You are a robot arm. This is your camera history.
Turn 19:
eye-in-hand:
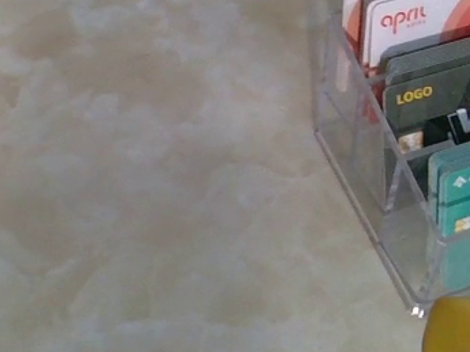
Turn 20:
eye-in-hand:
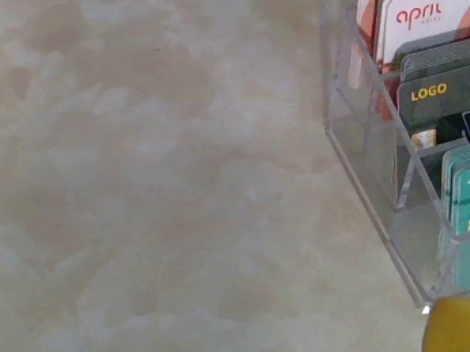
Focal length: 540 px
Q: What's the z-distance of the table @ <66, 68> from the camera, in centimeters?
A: ~27.6 centimeters
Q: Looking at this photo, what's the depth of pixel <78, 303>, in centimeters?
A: ~22.4 centimeters
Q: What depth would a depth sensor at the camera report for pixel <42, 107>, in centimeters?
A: ~26.3 centimeters
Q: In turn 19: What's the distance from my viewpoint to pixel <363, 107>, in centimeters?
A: ~22.5 centimeters
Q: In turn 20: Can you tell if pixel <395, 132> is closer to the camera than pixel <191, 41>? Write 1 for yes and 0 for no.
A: 1
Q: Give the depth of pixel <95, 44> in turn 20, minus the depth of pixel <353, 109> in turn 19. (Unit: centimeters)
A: 5.3 centimeters
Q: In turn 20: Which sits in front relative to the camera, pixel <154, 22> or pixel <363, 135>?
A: pixel <363, 135>
